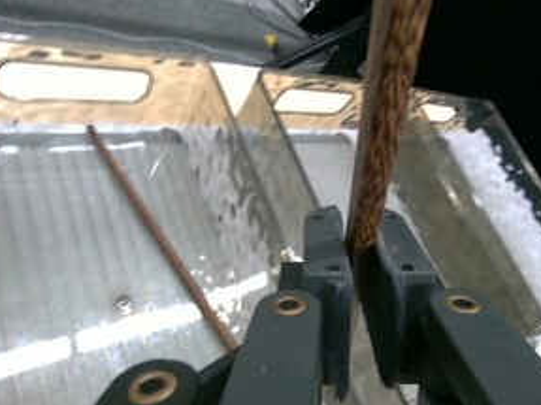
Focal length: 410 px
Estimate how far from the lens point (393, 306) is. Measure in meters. 0.074 m.
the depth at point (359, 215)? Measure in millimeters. 83 mm.
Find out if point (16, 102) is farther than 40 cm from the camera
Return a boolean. False
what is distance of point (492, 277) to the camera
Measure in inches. 12.4 in.
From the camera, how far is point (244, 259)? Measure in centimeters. 27.7 cm.
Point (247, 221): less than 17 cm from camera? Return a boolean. False
